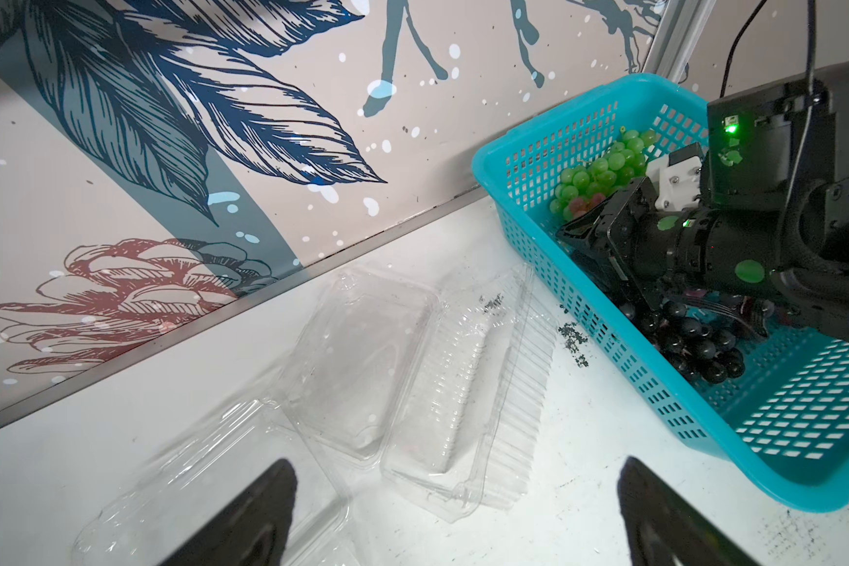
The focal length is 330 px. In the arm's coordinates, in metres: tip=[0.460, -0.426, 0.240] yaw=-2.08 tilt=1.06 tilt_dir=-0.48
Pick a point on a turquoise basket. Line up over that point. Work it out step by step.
Turquoise basket: pixel (818, 421)
Where the gripper would land: (467, 506)
Offset right in the picture ≈ 0.250 m
Offset up in the picture ≈ 0.042 m
Picture right, in the arm's axes = (cos(yaw), sin(yaw)) = (cos(-2.08), sin(-2.08)) = (-0.487, -0.873)
Picture up, in the arm's axes = (-sin(yaw), cos(yaw)) = (0.873, -0.487)
Move = offset right × picture right + offset up × picture up = 0.250 × (-0.487, -0.873) + 0.042 × (0.873, -0.487) = (-0.085, -0.239) m
Target = tip + move = (0.460, -0.426) + (-0.085, -0.239) = (0.375, -0.665) m
Distance to move = √((-0.085)² + (-0.239)²) = 0.254 m
Lined up to begin with (within 0.02 m)? 0.254 ≥ 0.02, so no
